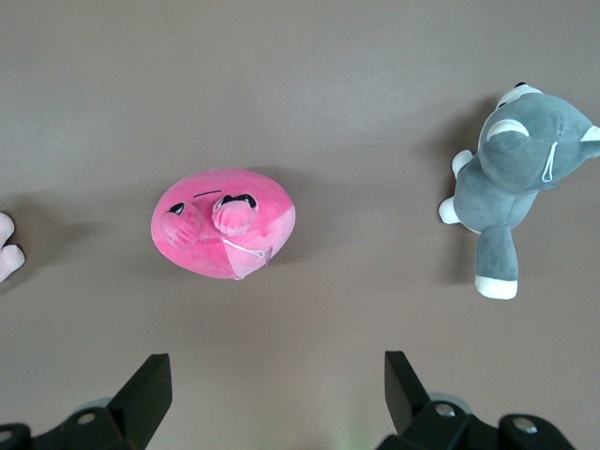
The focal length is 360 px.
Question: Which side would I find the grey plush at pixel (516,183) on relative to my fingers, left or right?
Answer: right

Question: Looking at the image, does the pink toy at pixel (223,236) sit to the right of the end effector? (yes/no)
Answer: no

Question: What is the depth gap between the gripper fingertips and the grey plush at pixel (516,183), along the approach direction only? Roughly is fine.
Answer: 27 centimeters

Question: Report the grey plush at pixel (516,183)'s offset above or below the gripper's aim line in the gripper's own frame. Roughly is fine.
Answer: up: 8 centimeters

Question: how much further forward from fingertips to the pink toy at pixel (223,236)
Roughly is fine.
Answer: 26 centimeters

